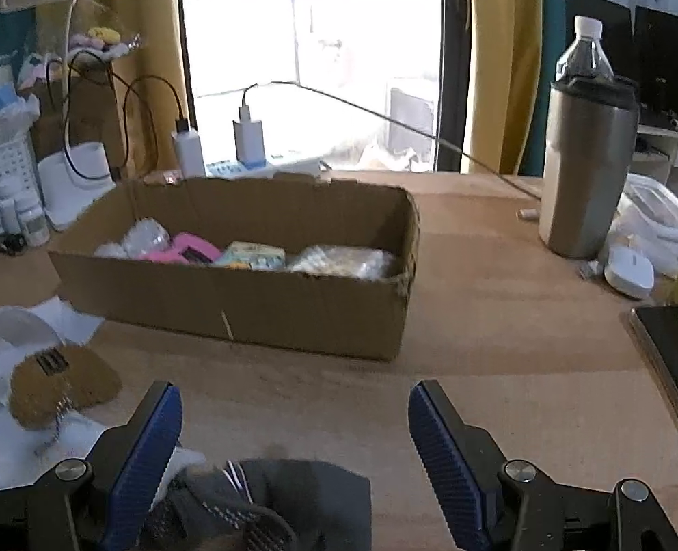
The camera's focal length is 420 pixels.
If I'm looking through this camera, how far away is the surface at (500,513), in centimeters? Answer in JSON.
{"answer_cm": 6.9}
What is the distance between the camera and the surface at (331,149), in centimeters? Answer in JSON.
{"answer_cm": 229.3}
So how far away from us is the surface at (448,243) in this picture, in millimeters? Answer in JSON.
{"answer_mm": 391}
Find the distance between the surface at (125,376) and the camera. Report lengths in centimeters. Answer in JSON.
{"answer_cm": 25.1}
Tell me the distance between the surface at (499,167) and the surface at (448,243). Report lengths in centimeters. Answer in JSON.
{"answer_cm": 74.2}
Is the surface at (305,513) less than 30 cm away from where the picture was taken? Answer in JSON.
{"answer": true}
